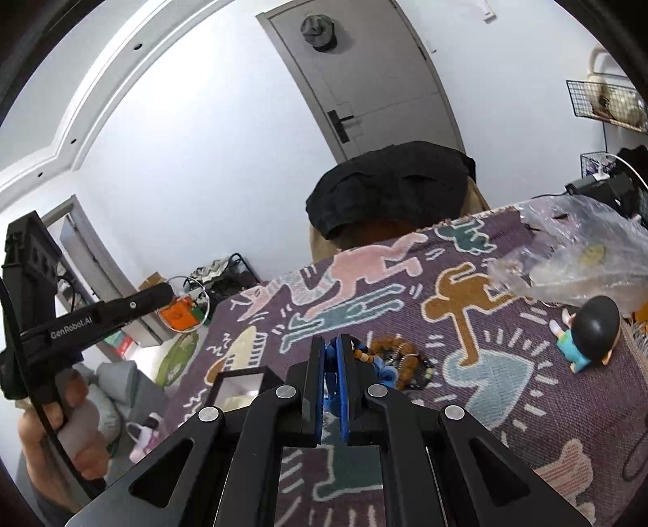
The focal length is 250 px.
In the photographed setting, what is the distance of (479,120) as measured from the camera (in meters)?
0.965

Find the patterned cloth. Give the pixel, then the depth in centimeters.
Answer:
(486, 381), 21.9 centimeters

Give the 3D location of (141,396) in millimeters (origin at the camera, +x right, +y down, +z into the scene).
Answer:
(-1166, 730, 1107)

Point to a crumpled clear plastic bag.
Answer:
(587, 260)

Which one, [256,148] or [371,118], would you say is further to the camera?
[256,148]

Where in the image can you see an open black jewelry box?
(243, 387)

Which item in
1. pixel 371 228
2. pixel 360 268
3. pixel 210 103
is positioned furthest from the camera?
pixel 210 103

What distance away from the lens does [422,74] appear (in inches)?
43.56

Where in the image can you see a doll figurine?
[587, 337]

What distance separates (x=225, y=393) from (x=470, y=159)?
80.9 cm

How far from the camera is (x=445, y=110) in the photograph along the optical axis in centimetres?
123.3

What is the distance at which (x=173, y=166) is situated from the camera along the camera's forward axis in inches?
60.67

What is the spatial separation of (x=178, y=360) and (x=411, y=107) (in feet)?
9.251

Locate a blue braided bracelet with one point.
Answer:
(331,378)

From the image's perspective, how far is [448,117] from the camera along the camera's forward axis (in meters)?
1.257

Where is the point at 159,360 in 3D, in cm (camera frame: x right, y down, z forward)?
(-183.1, 88.8, 216.3)

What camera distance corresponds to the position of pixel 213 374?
439 mm

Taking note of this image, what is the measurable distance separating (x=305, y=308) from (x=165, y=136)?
6.282 feet

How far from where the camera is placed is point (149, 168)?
153.8 centimetres

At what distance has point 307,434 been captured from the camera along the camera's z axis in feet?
0.210

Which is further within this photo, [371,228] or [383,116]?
[383,116]

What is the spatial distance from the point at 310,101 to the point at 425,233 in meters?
1.349

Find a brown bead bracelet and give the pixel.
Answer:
(399,353)
